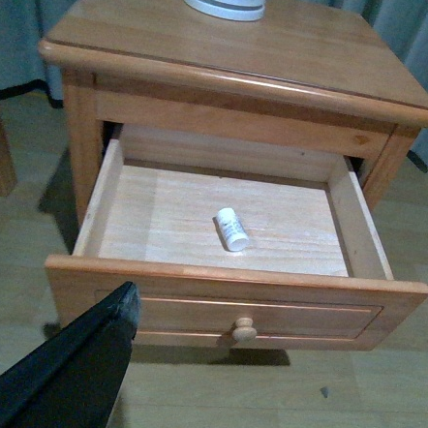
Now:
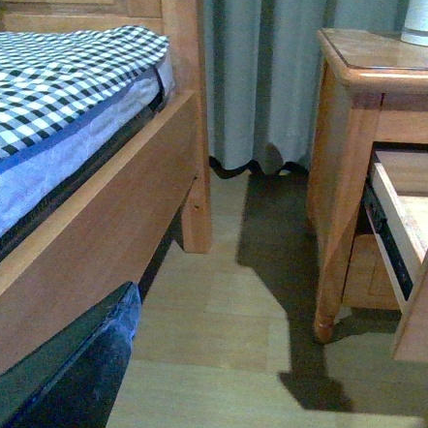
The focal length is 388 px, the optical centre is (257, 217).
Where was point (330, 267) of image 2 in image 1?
hidden
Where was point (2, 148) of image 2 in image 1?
out of view
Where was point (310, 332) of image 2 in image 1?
hidden
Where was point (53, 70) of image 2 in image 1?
out of view
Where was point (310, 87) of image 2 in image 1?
hidden
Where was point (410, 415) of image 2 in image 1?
[272, 371]
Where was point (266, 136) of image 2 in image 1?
hidden
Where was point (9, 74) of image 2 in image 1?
out of view
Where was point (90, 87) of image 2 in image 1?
out of view
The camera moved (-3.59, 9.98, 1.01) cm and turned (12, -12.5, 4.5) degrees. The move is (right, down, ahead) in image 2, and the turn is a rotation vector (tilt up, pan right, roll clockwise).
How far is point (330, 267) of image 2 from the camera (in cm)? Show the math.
Same point in image 1: hidden, so can't triangulate
Estimated depth ≈ 60.4 cm
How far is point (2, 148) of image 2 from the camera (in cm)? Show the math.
Same point in image 1: out of view, so can't triangulate
Estimated depth ≈ 26.8 cm
